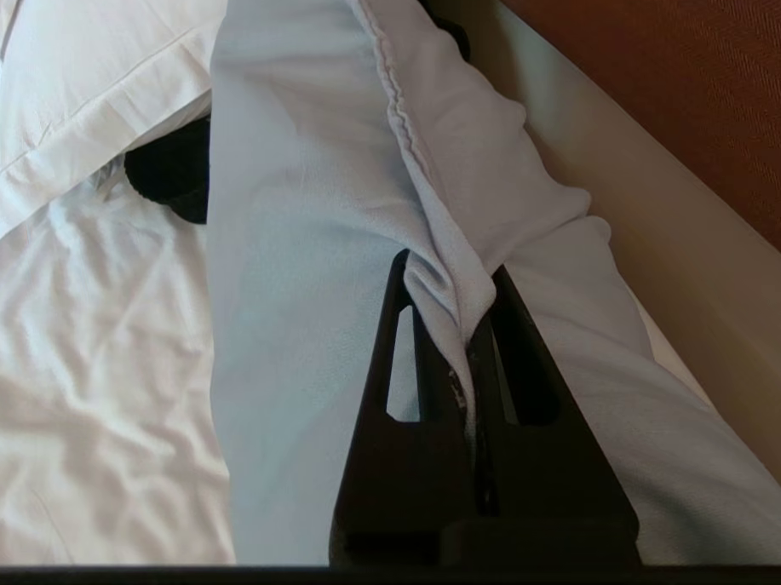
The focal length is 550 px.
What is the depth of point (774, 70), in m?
0.349
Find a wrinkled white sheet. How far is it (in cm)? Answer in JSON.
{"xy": [42, 462], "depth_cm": 47.4}
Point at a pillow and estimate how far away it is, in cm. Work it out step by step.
Pixel: (106, 79)
Edge pixels: (0, 90), (190, 120)
Span in the image = sqrt((190 - 0)^2 + (120 - 90)^2) = 192 px
Physical span: about 17.8 cm
Depth = focal length * physical span / span in the image = 550 * 17.8 / 192 = 51.0 cm
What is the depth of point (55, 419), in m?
0.494
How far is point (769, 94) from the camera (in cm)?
36.2
